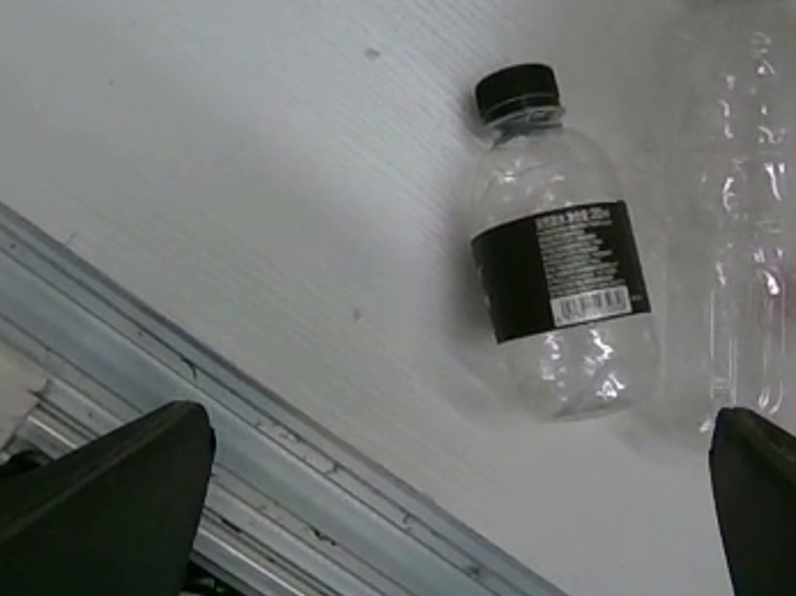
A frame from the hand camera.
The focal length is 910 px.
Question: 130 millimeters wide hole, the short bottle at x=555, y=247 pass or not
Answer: yes

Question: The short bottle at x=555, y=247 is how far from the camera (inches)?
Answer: 12.6 inches

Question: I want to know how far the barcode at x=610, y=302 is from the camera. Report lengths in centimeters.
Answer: 32.4 centimeters

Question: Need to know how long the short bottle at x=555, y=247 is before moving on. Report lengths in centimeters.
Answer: 13.3 centimeters

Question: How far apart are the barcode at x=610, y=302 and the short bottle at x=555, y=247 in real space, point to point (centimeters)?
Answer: 2.8 centimeters

